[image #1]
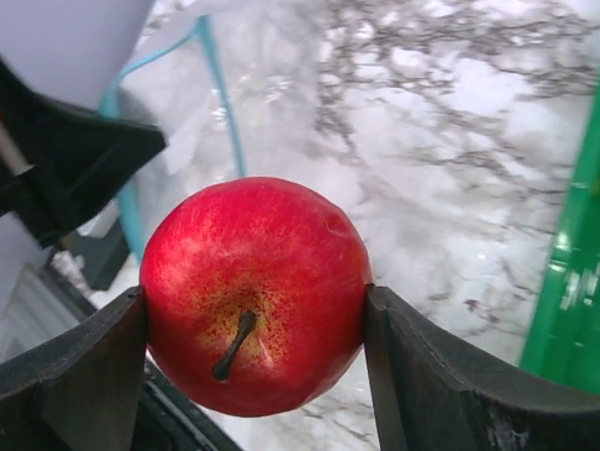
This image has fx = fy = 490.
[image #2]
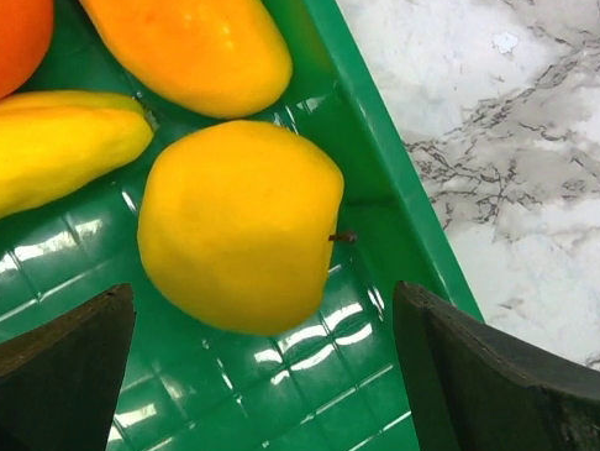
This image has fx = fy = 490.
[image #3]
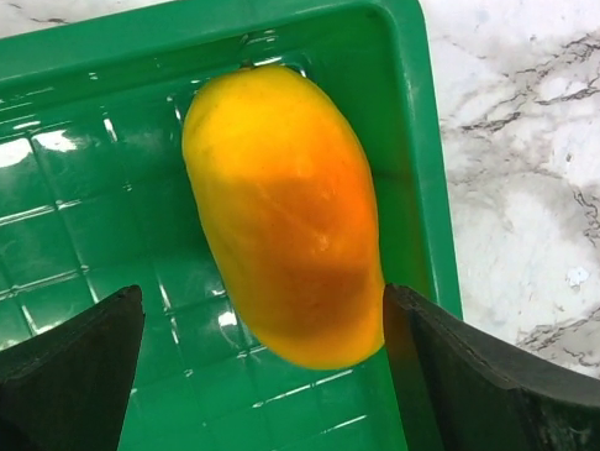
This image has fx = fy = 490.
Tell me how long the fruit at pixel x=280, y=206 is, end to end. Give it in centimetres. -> 10.7
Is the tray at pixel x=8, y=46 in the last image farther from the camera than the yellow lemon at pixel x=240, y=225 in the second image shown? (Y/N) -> N
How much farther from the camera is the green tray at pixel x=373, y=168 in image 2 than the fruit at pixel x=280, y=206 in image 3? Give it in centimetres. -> 3.3
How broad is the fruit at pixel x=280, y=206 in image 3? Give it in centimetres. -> 5.7
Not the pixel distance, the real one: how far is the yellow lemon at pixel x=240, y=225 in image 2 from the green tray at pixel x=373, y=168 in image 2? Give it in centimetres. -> 5.8
